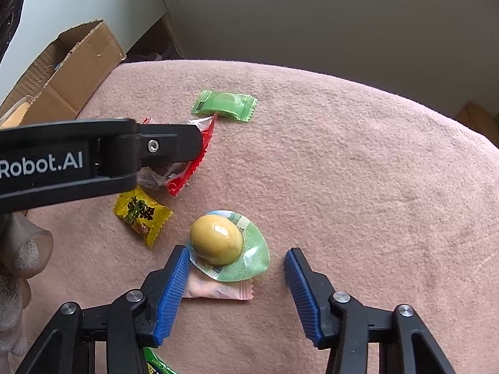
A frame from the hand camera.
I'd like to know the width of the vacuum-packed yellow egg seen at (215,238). roughly 1.2 inches
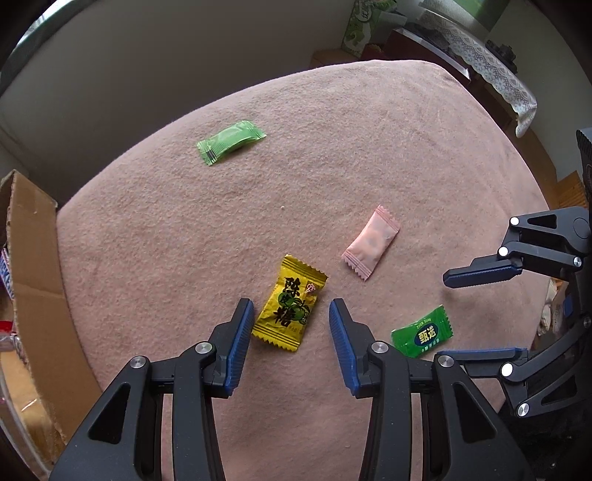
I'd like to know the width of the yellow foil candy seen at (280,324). roughly 0.9 inches
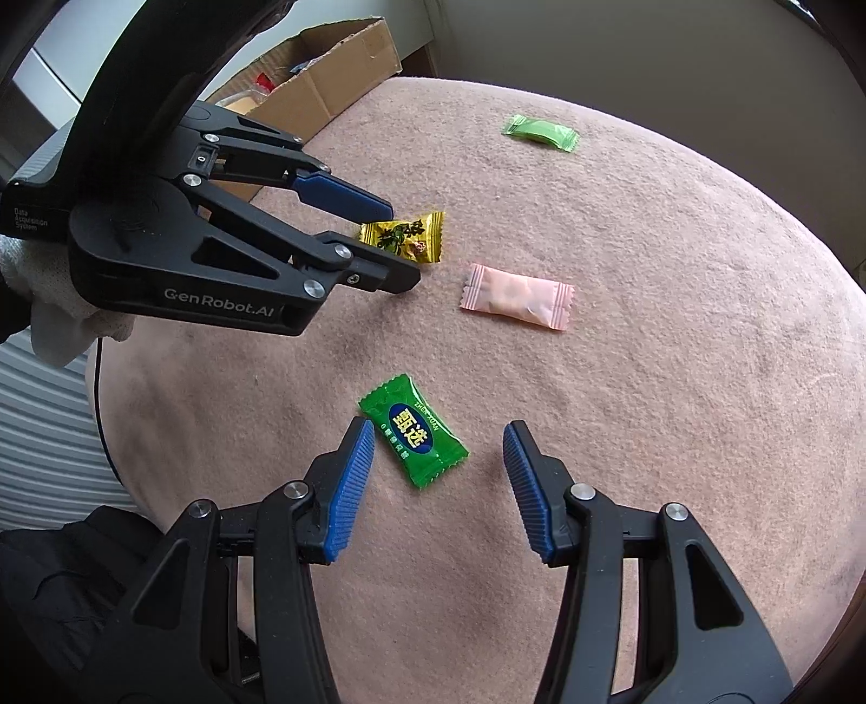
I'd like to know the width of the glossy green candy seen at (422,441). roughly 0.9 inches
